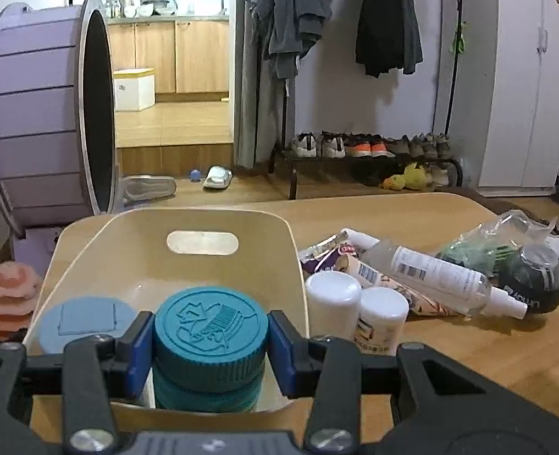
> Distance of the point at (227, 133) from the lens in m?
2.329
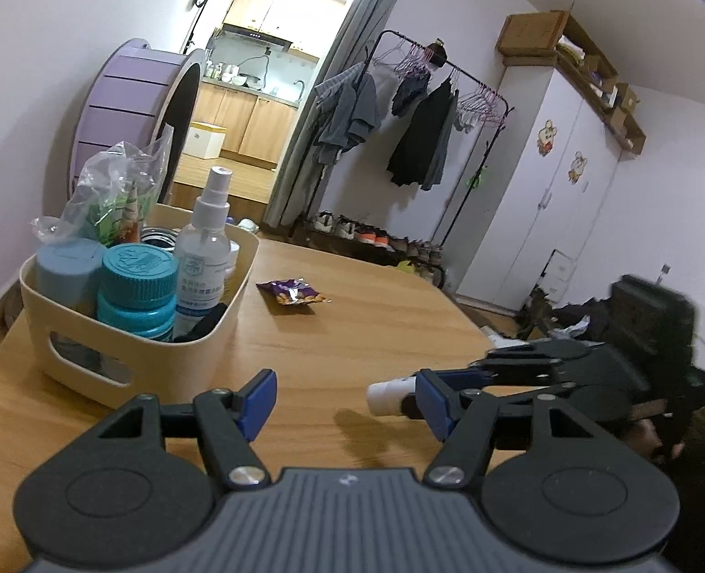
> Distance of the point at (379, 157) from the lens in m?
2.111
